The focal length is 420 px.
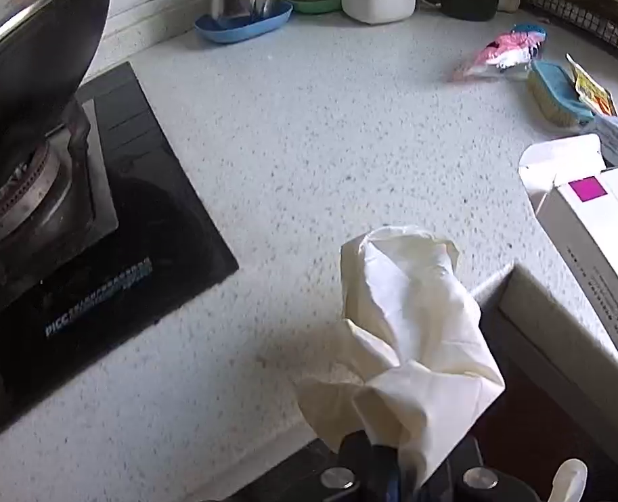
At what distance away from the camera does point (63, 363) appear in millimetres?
218

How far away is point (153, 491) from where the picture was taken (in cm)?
17.3

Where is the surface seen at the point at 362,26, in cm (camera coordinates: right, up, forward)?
(5.2, 28.3, 46.5)

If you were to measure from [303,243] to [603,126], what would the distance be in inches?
10.31

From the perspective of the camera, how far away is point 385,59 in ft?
1.31

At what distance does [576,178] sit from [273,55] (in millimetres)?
367

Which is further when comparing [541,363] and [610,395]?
[541,363]

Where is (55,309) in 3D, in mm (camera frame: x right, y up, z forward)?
(-174, -34, 241)

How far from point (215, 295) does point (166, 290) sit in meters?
0.03

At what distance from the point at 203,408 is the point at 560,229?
7.39 inches

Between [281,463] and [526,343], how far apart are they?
176mm

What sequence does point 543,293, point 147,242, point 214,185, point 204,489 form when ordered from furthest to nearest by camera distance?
point 214,185, point 147,242, point 543,293, point 204,489

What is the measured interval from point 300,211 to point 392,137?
0.10m

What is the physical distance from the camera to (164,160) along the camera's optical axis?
0.32 meters

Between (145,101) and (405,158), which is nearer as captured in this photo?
(405,158)

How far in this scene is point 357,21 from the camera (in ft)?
1.56

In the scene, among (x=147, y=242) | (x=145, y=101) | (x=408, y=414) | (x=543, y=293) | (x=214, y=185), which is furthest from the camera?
(x=145, y=101)

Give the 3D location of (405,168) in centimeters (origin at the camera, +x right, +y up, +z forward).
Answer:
(6.7, 5.9, 28.5)

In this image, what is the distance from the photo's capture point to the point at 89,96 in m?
0.42

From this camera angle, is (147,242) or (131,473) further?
(147,242)

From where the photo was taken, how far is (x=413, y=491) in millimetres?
73

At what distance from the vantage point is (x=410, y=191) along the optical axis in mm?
271

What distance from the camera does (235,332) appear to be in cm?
22.2
